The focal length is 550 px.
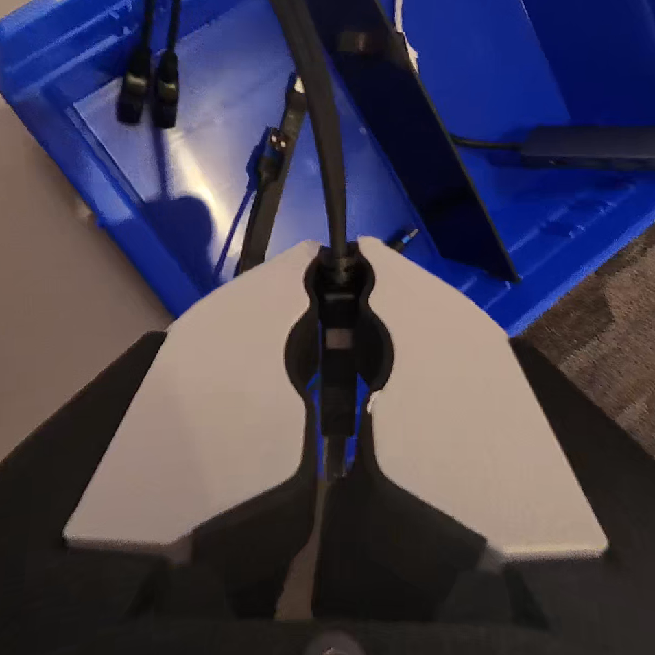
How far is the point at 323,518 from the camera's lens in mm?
378

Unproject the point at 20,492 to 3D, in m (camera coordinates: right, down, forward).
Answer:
(-0.038, 0.020, 0.071)

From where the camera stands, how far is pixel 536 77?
0.344 m

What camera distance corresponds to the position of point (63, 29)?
194 mm

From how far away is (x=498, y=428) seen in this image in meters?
0.079

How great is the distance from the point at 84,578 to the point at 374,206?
0.295m

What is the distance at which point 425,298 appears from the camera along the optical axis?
0.344ft

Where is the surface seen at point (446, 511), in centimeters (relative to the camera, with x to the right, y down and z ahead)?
(1.5, 2.2, 6.8)

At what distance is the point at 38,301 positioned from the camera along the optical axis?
291 millimetres

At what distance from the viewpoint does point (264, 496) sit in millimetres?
70

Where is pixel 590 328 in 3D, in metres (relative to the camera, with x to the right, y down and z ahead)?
(0.663, 0.000, 1.375)

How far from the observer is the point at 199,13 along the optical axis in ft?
0.847

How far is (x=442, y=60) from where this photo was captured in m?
0.323
